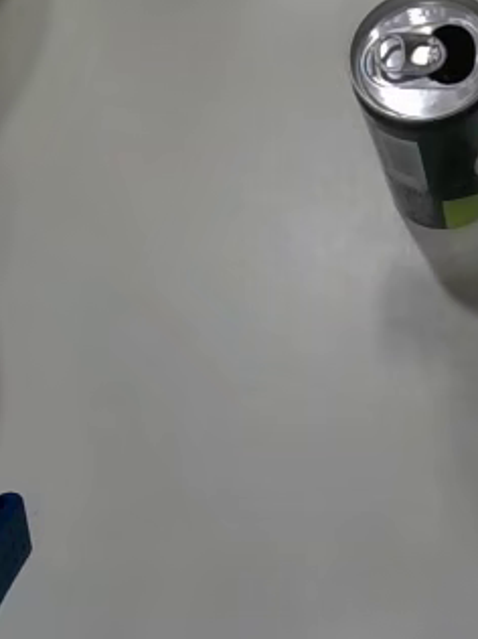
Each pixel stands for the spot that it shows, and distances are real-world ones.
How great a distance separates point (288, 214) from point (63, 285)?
11.8 centimetres

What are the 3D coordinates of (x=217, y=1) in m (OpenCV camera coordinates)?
(-0.011, -0.170, 0.421)

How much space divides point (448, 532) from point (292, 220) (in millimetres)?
156

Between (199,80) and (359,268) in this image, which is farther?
(199,80)

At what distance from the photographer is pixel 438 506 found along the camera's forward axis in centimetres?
32.2

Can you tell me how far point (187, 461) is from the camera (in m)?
0.36

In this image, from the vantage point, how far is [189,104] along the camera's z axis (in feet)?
1.34

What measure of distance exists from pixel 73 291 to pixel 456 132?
215 mm

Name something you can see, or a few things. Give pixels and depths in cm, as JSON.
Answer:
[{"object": "dark can", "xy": [430, 118], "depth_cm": 25.4}]

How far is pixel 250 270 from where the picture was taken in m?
0.38

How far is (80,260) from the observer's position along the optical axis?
0.41 metres

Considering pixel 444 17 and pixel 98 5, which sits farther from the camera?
pixel 98 5

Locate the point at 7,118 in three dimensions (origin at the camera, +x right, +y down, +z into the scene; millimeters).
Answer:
(-125, -109, 445)

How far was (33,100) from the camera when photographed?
1.452 ft

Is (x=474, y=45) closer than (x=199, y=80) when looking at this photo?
Yes

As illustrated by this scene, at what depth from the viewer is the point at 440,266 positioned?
34.6 cm

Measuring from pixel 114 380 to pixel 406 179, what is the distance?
0.17m

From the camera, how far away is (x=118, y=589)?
35.8 centimetres
